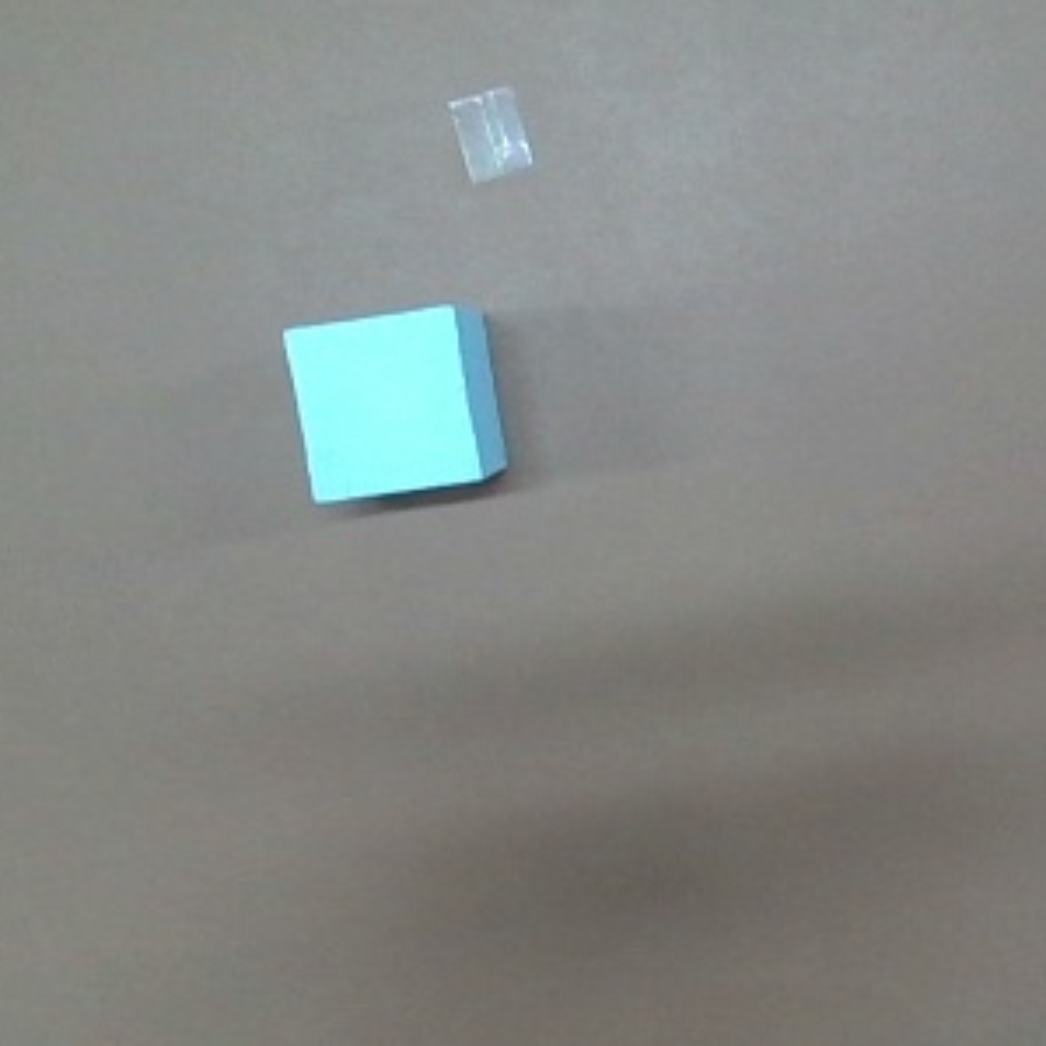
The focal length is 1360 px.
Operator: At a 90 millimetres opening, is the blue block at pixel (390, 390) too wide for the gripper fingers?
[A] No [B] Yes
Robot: A
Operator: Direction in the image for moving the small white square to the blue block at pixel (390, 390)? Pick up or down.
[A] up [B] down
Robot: B
